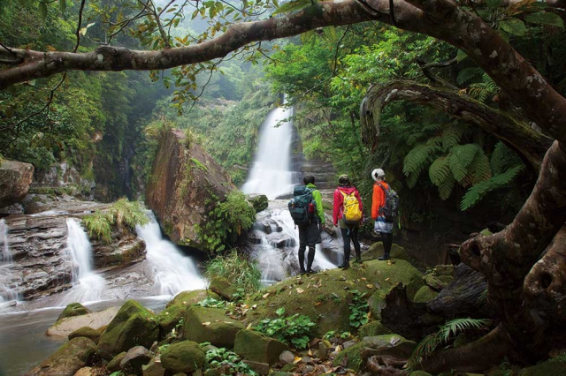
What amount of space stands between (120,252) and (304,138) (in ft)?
43.3

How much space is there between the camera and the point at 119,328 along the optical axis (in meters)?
5.18

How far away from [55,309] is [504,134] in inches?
372

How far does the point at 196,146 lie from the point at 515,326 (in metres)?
12.3

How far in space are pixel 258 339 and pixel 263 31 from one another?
10.3 feet

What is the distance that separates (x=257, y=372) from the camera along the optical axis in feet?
12.5

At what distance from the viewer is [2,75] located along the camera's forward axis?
212 centimetres

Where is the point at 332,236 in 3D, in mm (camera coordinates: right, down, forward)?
(1675, 1675, 12562)

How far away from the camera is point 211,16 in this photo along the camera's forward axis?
3.58 metres

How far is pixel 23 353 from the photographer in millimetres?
5723

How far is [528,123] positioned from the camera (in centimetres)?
366

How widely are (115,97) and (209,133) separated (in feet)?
23.4

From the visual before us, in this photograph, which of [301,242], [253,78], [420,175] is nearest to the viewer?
[301,242]

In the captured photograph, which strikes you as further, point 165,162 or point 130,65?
point 165,162

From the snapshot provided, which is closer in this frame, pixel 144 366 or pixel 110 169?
pixel 144 366

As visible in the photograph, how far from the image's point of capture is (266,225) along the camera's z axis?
13.2m

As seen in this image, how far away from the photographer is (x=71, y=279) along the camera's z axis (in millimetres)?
9672

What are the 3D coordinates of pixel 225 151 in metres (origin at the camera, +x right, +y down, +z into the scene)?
(-4.00, -2.53, 25.41)

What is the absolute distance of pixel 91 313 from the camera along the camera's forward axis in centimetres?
710

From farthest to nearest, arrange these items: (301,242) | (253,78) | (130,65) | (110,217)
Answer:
(253,78)
(110,217)
(301,242)
(130,65)

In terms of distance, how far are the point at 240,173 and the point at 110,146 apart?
8198 millimetres

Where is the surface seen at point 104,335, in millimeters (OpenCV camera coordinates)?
(-2536, 2108, 5238)

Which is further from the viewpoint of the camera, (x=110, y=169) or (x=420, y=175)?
(x=110, y=169)
